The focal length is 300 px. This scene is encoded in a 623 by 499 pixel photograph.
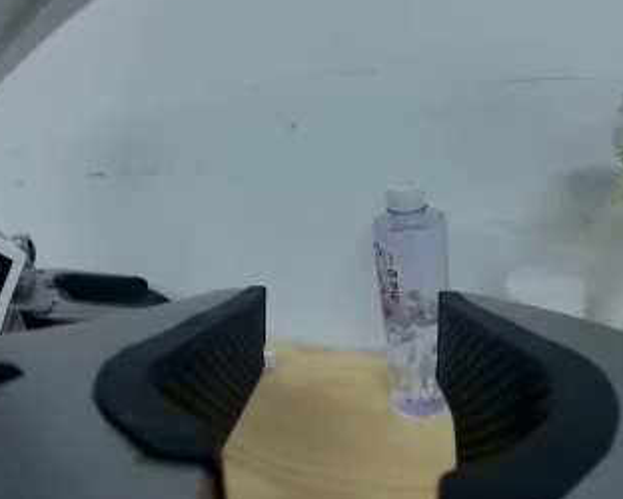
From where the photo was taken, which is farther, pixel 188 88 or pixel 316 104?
pixel 188 88

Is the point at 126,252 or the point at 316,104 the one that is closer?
the point at 316,104

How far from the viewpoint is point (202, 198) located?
16.47 inches

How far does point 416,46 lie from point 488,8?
0.080 m

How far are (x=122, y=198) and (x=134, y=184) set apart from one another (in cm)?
5.4

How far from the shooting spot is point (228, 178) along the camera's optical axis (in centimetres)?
38.5

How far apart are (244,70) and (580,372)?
383 millimetres

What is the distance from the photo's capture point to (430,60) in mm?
229

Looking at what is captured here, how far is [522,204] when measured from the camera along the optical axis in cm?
24.9

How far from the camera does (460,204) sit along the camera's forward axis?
27.5cm

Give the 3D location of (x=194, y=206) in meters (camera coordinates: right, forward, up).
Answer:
(-0.170, 0.431, 0.056)

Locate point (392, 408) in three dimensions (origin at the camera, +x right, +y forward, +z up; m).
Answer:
(0.078, 0.311, -0.169)

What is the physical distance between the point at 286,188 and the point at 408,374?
23.3cm

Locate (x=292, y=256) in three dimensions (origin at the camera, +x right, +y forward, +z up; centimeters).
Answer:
(-2.4, 38.6, -0.9)

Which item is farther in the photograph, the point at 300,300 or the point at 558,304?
the point at 300,300

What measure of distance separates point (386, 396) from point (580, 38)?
41.0cm

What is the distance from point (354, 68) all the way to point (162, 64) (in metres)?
0.299

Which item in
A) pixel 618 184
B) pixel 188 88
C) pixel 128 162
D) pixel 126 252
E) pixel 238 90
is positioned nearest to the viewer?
pixel 618 184

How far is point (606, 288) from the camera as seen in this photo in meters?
0.243

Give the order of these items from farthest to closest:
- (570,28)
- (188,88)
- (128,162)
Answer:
(128,162), (188,88), (570,28)

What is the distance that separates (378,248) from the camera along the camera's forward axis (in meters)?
0.233

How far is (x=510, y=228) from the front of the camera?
10.38 inches

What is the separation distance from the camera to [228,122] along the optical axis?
353 mm
